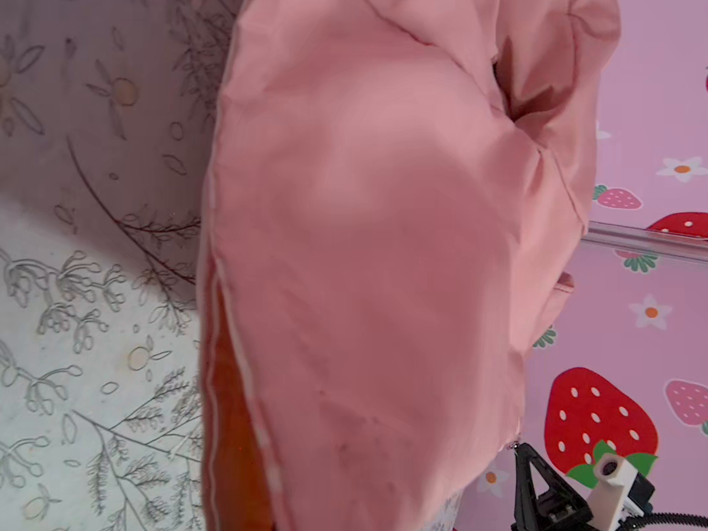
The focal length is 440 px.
i need the depth for the spot at pixel (177, 494)
Use a full sentence.
Answer:
The picture puts the spot at pixel (177, 494) at a depth of 7.5 inches.
i need the depth for the spot at pixel (126, 371)
Use a full sentence.
Answer:
The picture puts the spot at pixel (126, 371) at a depth of 6.2 inches.
i need the depth for the spot at pixel (681, 337)
Use a full sentence.
Answer:
The picture puts the spot at pixel (681, 337) at a depth of 31.6 inches.
i need the depth for the spot at pixel (543, 342)
Use a full sentence.
Answer:
The picture puts the spot at pixel (543, 342) at a depth of 34.6 inches.
